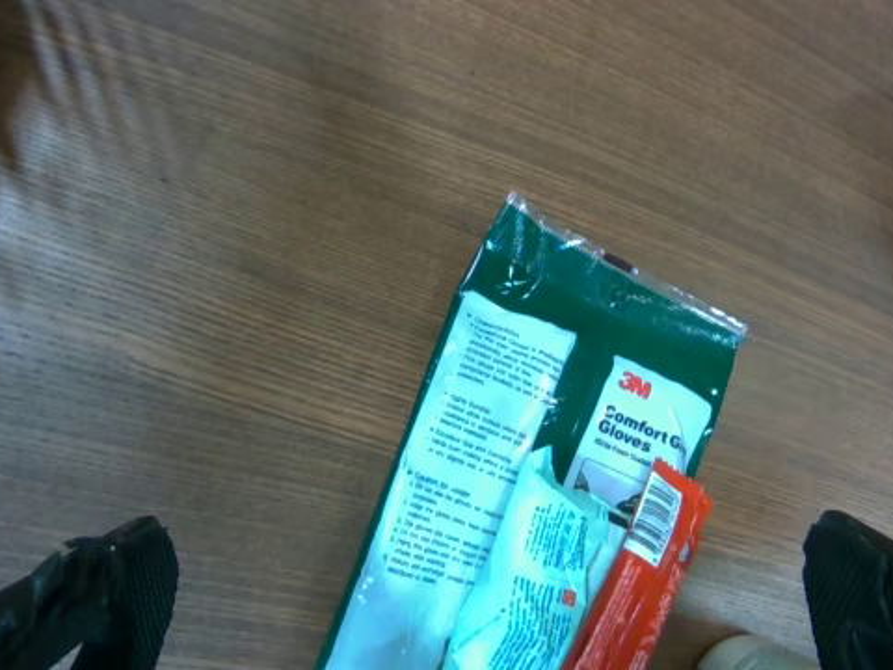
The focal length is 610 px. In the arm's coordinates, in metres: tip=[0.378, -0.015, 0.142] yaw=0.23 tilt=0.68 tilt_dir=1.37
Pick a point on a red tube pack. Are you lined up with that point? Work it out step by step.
Red tube pack: at (635, 598)
Spot straight below the gripper: (365, 477)
Error right in the image ≈ 0.091 m
Error up in the image ≈ -0.041 m
Image right, in the arm's axes = (cos(yaw), sin(yaw)) = (cos(0.23), sin(0.23)) = (0.974, 0.228)
Image up, in the arm's axes = (-sin(yaw), cos(yaw)) = (-0.228, 0.974)
Move = error right × image right + error up × image up = 0.091 × (0.974, 0.228) + (-0.041) × (-0.228, 0.974) = (0.098, -0.019) m
New position = tip + move = (0.378, -0.015) + (0.098, -0.019) = (0.476, -0.034) m
Length of the move = √(0.098² + (-0.019)²) = 0.100 m
Lined up (within 0.02 m)? 0.100 ≥ 0.02, so no
